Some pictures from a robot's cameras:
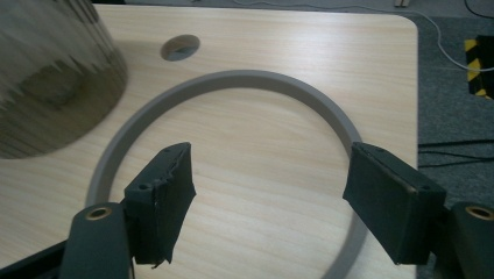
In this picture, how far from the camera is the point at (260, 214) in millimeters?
About 179 millimeters
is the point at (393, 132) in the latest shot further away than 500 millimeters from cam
Nope
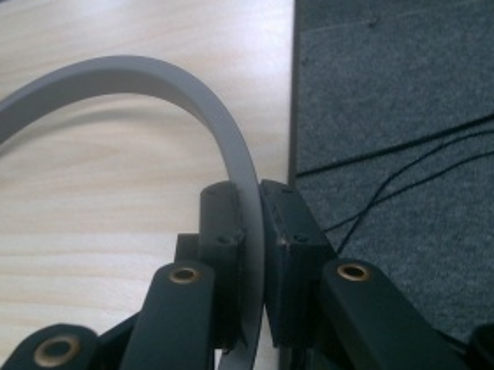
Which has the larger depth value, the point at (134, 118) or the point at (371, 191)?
The point at (371, 191)
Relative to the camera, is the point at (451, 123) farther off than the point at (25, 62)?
Yep
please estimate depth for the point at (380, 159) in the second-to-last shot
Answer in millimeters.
About 82 millimeters
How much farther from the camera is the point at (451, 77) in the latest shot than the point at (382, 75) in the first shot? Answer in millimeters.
706 millimeters
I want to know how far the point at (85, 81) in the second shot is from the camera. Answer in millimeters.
About 181 millimeters
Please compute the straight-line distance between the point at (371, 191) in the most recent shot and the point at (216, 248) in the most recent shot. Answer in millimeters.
About 814 millimeters
